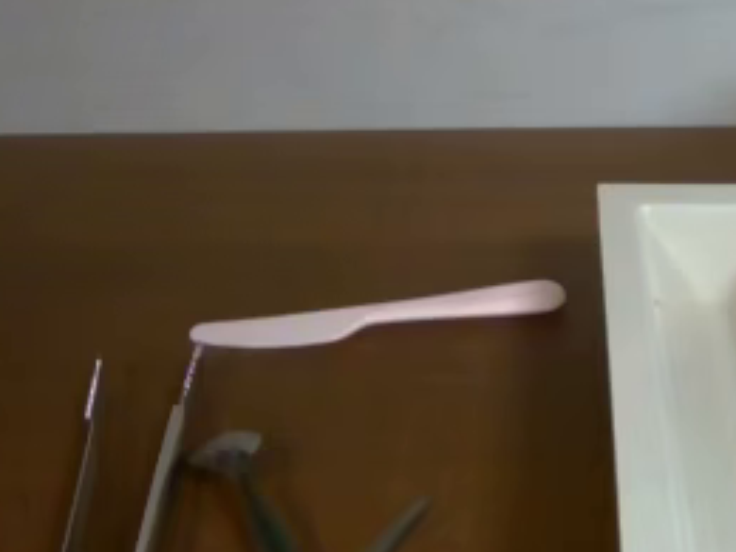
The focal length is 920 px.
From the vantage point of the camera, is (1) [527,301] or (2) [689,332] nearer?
(2) [689,332]

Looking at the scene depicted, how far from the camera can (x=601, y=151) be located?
579 mm

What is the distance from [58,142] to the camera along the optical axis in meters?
0.68

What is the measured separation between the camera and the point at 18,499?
37.3cm

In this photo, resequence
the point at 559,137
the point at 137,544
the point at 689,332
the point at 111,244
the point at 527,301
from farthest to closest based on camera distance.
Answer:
the point at 559,137 > the point at 111,244 > the point at 527,301 > the point at 689,332 > the point at 137,544

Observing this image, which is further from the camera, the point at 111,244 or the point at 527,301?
the point at 111,244

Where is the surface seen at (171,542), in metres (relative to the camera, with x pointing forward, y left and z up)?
(0.342, 0.067, -0.094)

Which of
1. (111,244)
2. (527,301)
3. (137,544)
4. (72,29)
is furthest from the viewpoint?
(72,29)

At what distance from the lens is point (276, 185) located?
585 mm

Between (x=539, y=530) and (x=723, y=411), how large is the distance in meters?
0.10

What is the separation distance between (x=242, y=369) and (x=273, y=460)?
6.4 centimetres

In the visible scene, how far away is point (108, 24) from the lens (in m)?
0.65

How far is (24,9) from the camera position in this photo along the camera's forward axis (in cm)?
65.8

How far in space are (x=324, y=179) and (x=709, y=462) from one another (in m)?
0.32

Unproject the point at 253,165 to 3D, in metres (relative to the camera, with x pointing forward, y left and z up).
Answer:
(0.613, 0.069, 0.070)

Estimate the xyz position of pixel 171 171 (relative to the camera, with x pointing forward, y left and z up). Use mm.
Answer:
(622, 121, 67)

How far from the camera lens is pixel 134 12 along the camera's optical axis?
0.64 meters

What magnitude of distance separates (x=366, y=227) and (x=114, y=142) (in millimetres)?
230

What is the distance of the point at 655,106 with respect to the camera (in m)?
0.60

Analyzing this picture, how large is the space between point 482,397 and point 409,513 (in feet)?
0.23

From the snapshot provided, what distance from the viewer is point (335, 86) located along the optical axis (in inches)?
25.20

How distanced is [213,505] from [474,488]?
3.77 inches

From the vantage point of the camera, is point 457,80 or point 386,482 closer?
point 386,482
